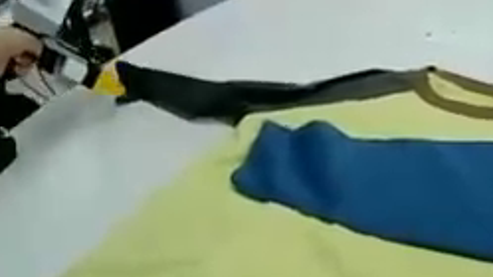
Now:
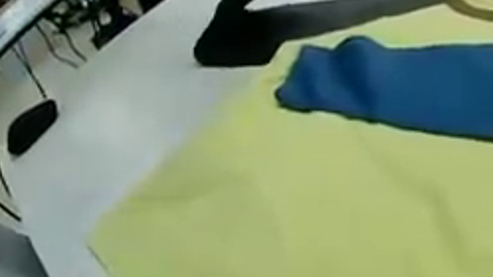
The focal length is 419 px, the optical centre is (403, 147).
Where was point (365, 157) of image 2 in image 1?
[318, 259]
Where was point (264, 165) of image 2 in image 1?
[215, 254]
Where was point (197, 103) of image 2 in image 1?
[154, 170]
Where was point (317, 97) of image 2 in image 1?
[274, 187]
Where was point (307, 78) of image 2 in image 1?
[266, 163]
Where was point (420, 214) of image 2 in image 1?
out of view
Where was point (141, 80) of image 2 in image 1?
[101, 134]
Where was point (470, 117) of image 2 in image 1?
[429, 224]
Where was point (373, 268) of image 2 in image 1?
out of view
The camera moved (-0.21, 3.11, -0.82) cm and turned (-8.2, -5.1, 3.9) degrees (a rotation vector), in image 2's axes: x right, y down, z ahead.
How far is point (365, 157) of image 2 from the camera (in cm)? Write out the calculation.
Match in image 1: (318, 259)
Lens distortion: too large to triangulate
Depth by eye: about 28.1 cm
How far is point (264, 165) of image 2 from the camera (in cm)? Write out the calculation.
Match in image 1: (215, 254)
Lens distortion: too large to triangulate
Depth by eye: about 29.1 cm
